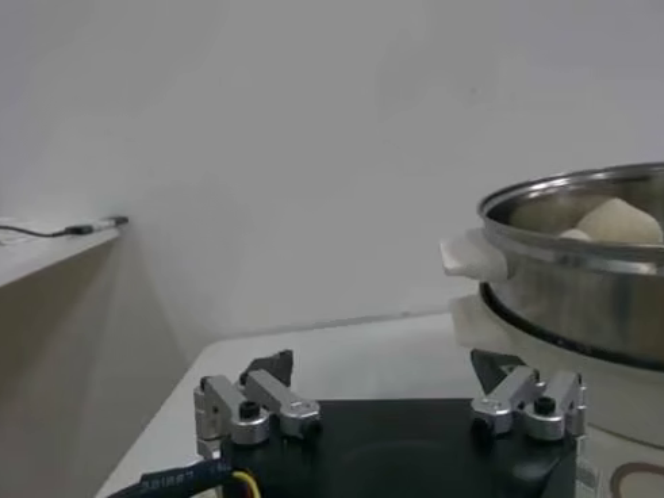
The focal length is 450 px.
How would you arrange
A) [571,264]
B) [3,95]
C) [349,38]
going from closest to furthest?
[571,264] → [349,38] → [3,95]

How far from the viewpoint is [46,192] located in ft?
2.318

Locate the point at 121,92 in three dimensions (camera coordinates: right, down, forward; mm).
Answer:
(-302, -224, 656)

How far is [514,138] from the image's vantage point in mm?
616

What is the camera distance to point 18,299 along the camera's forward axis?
2.479ft

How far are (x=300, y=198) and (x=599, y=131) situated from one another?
438 mm

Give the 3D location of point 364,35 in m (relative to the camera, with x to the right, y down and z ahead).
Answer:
(0.045, -0.289, 0.603)

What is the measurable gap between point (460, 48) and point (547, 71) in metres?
0.123

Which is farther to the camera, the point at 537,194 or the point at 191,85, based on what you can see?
the point at 191,85

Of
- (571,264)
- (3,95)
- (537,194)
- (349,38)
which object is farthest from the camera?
(3,95)

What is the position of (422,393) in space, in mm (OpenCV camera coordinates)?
(105, 165, 503)

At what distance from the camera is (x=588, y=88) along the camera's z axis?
0.587 m

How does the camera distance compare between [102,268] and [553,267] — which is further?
[102,268]

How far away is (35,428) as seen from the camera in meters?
0.821

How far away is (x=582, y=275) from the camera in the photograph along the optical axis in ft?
0.816

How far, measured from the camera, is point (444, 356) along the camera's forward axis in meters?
0.568

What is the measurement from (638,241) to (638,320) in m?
0.183

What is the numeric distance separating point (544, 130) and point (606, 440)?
0.463 meters

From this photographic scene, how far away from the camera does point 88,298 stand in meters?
0.745

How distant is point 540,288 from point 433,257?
0.396 metres

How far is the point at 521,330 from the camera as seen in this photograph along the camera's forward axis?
296 mm

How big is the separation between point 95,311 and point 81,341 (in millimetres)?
63

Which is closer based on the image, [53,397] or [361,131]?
[361,131]
